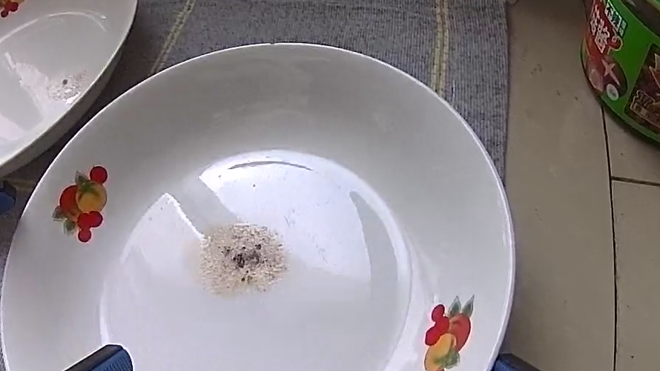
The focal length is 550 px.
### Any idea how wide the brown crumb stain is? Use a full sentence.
In reality, the brown crumb stain is 3.4 cm wide.

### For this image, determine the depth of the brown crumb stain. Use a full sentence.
Seen from the camera, the brown crumb stain lies at a depth of 20.5 cm.

